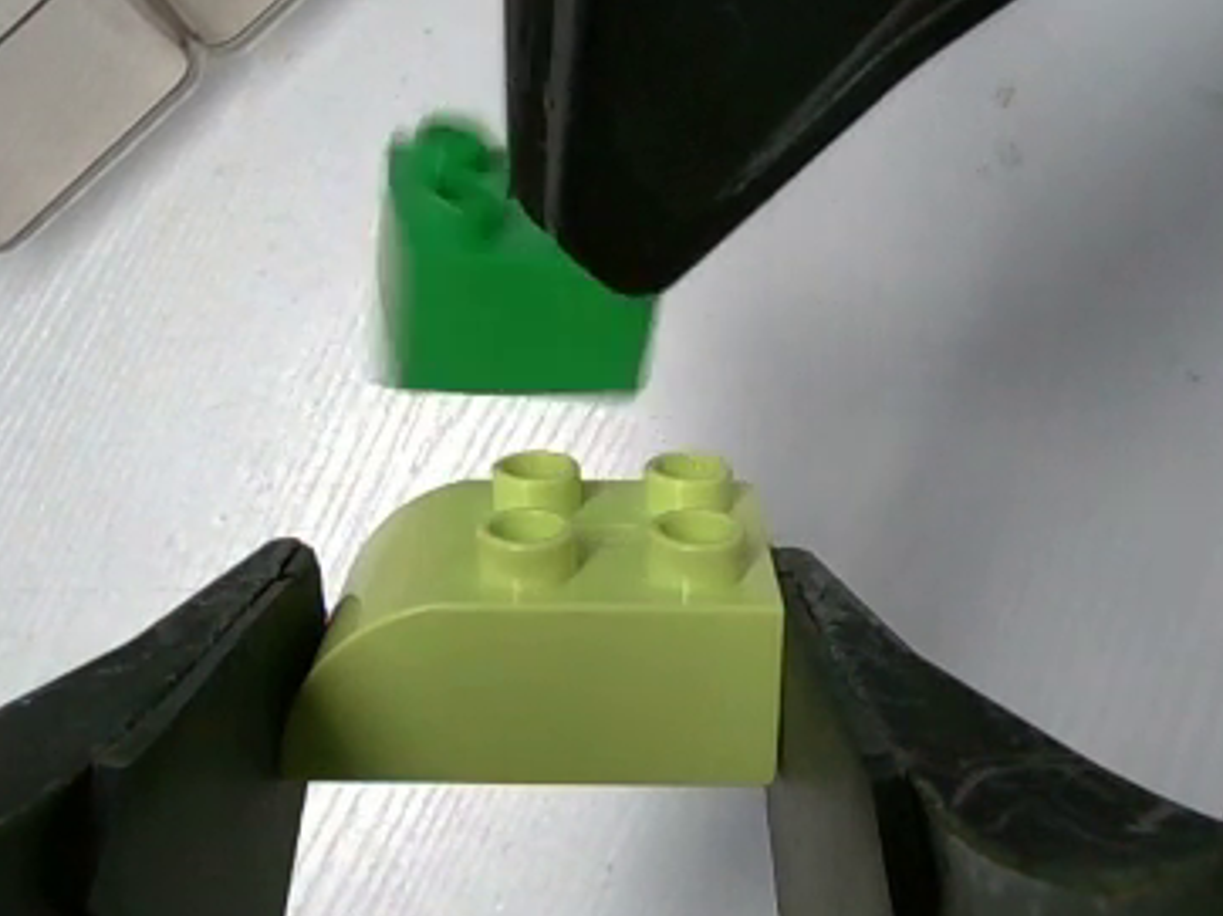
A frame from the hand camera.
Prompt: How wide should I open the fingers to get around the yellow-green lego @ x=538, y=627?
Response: About 4.2 centimetres.

